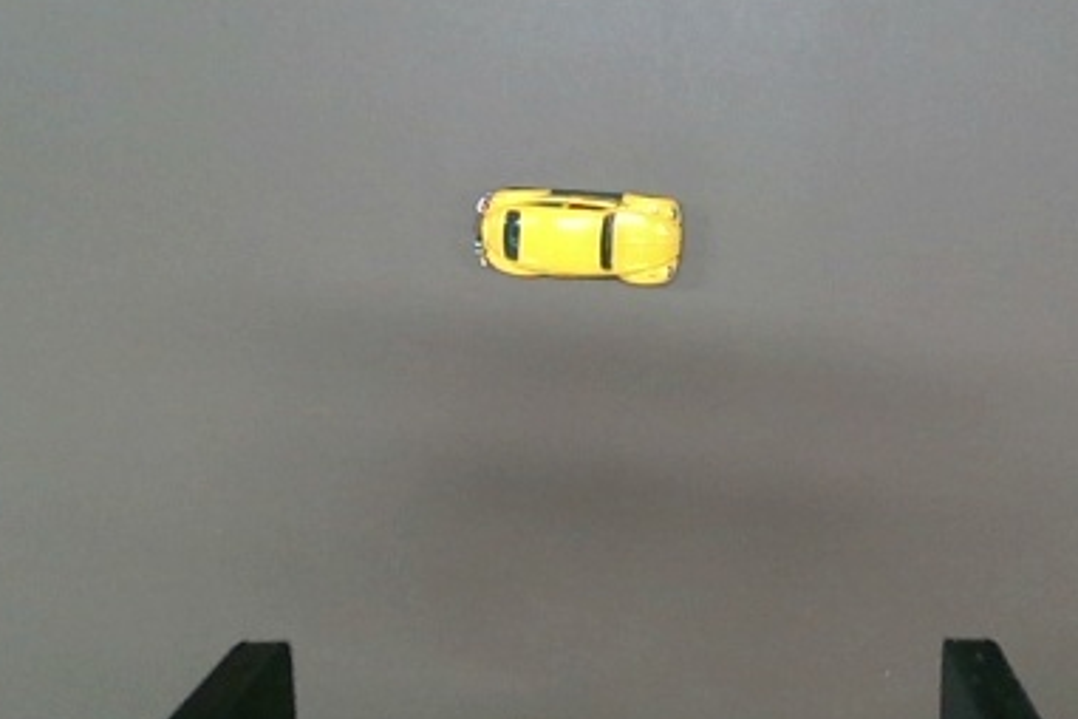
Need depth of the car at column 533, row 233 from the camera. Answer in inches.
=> 22.3
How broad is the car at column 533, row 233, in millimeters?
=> 44
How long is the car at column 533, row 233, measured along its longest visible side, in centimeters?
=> 10.7
